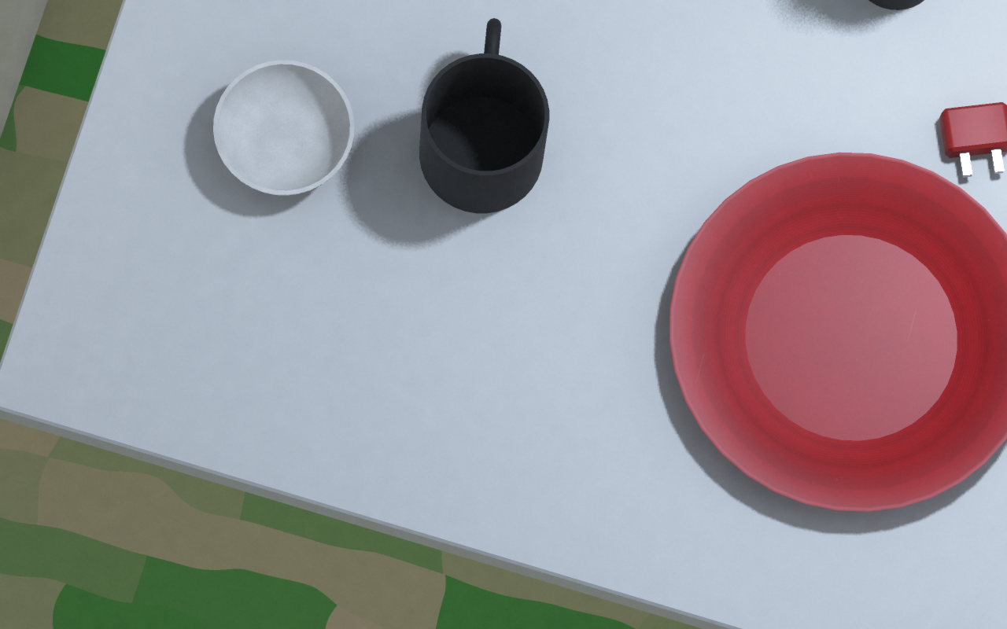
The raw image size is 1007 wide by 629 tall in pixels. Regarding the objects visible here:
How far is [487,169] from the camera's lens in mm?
3063

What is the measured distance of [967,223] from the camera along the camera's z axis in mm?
3051

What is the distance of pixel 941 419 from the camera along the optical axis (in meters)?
3.026

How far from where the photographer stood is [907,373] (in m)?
3.037

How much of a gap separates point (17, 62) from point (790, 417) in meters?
1.075

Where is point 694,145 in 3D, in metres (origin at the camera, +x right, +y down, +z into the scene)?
(0.131, -0.116, 3.077)

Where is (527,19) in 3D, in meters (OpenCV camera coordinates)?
(0.017, -0.203, 3.096)

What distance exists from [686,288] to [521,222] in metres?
0.124

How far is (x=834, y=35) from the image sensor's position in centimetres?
310.1

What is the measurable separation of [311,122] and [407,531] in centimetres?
29.2

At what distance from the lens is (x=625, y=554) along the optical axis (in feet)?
9.850

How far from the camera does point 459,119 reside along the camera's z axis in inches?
120.93

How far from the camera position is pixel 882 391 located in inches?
119.42

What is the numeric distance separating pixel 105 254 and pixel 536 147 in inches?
12.04
